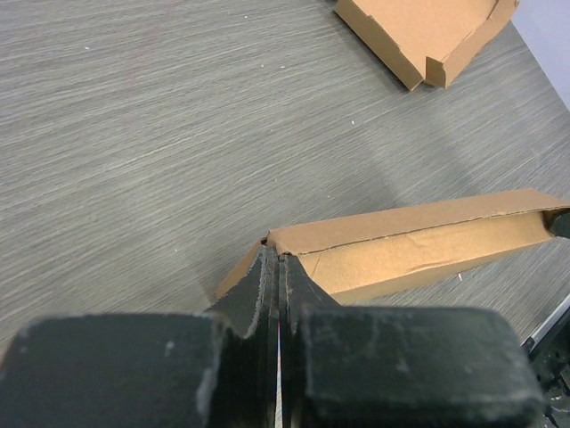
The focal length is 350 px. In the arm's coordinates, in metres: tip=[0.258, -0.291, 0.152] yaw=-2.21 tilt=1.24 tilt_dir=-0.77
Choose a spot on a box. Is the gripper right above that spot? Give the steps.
Box: pixel (365, 256)
Spot straight below the gripper: (219, 295)
Offset right in the picture: about 0.046 m
Offset up in the picture: about 0.005 m
Picture right, in the arm's axes = (cos(yaw), sin(yaw)) = (cos(-2.21), sin(-2.21)) = (-0.597, -0.803)
Picture up, in the arm's axes = (-sin(yaw), cos(yaw)) = (0.803, -0.597)
Move = offset right * picture right + offset up * picture up = 0.046 * (-0.597, -0.803) + 0.005 * (0.803, -0.597) = (-0.023, -0.040) m
Goal = tip + move = (0.258, -0.291) + (-0.023, -0.040) = (0.235, -0.331) m
Length of the move = sqrt((-0.023)^2 + (-0.040)^2) = 0.046 m
Lined up (within 0.02 m)? 0.046 >= 0.02, so no
